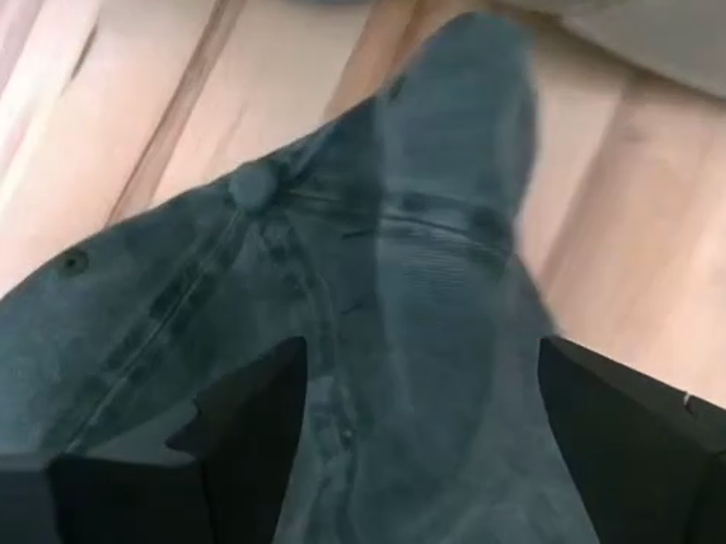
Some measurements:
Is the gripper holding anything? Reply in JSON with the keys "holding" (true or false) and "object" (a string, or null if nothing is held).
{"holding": false, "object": null}
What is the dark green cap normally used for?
It is worn on the head, often to keep the sun off.
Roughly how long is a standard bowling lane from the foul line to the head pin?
About 18 metres (60 feet)
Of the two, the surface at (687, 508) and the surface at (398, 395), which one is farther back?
surface at (398, 395)
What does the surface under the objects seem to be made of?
It seems to be made of wood, or something with a wood-grain look.
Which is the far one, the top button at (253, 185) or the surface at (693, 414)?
top button at (253, 185)
